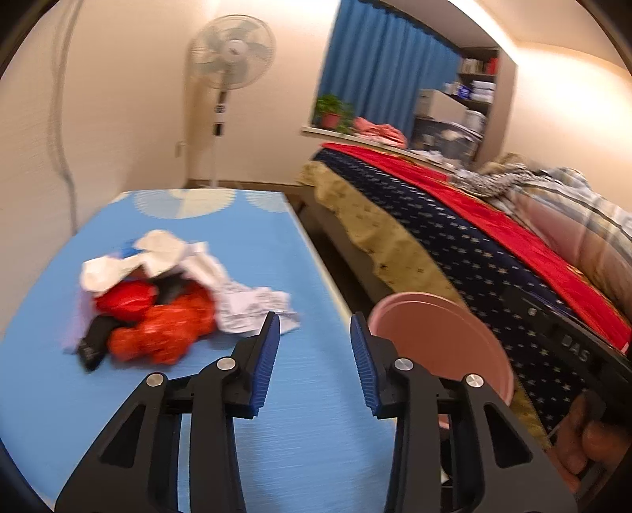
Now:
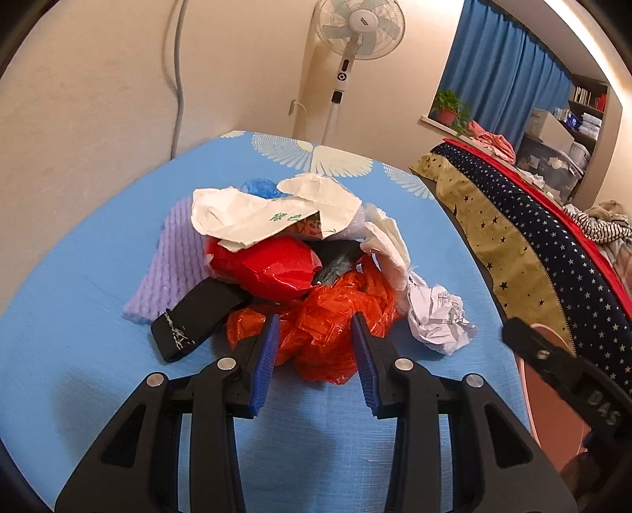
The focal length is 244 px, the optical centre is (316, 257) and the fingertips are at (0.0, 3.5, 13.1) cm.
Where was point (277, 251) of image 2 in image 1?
[124, 291]
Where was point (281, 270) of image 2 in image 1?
[126, 302]
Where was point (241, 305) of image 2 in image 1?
[116, 327]
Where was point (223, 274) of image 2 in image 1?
[103, 311]
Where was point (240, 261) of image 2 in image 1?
[106, 301]
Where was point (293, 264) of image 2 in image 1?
[134, 296]
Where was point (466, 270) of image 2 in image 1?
[302, 267]
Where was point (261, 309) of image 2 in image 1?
[125, 327]
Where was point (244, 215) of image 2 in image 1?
[109, 272]
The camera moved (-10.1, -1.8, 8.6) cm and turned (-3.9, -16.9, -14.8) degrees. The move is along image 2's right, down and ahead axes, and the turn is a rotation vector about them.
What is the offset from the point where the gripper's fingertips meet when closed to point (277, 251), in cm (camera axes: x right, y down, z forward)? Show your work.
Match in image 1: (124, 291)
Lens distortion: too large to triangulate
Depth ~ 14.1 cm
Right of the camera = (x - centre x) * depth / focal length = (277 - 316) * 14.1 / 244 = -2.3 cm
Down from the camera = (y - centre y) * depth / focal length = (251 - 257) * 14.1 / 244 = -0.3 cm
From the fingertips = (right, down, depth) - fingertips = (-2.3, -0.3, 14.1) - (0.0, 3.5, 13.1) = (-2.3, -3.8, 1.0) cm
Between the fingers? no
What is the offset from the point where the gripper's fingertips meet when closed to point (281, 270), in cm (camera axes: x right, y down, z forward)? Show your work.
Match in image 1: (126, 302)
Lens distortion: too large to triangulate
Depth ~ 13.3 cm
Right of the camera = (x - centre x) * depth / focal length = (281 - 316) * 13.3 / 244 = -1.9 cm
Down from the camera = (y - centre y) * depth / focal length = (270 - 257) * 13.3 / 244 = 0.7 cm
From the fingertips = (right, down, depth) - fingertips = (-1.9, 0.7, 13.3) - (0.0, 3.5, 13.1) = (-1.9, -2.8, 0.2) cm
Between the fingers? no
